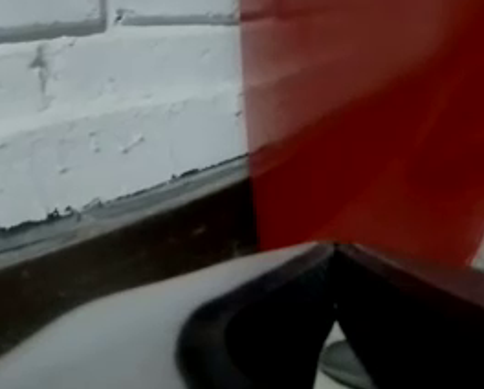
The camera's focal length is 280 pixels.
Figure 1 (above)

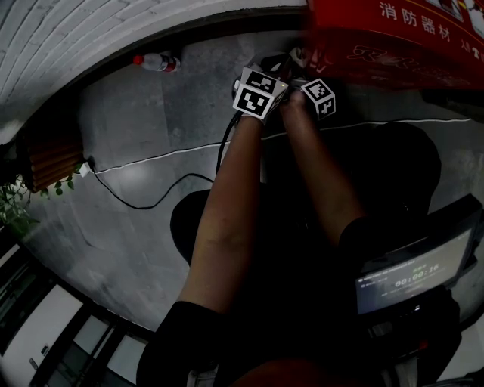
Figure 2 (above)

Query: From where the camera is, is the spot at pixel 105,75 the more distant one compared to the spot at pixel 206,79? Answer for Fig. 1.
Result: No.
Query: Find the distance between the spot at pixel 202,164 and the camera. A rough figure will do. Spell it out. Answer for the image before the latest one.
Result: Twenty-eight centimetres.
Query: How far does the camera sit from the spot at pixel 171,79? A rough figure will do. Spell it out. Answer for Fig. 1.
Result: Twenty-two centimetres.
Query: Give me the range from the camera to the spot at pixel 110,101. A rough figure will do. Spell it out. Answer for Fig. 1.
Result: Twenty-one centimetres.
